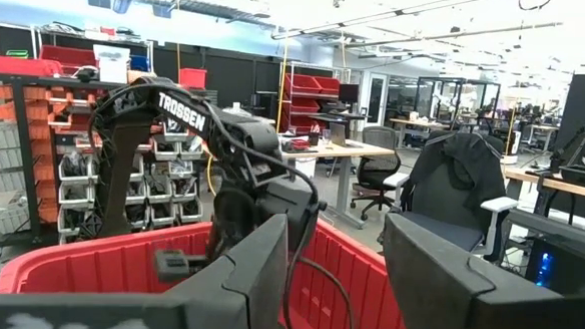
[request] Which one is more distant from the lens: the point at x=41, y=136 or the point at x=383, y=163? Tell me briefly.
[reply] The point at x=383, y=163 sits farther back.
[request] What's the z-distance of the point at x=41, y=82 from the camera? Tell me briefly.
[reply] 2.01 m or so.
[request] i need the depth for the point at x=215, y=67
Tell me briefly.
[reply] It's 4.63 m away.
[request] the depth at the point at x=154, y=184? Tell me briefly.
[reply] 2.35 m or so.
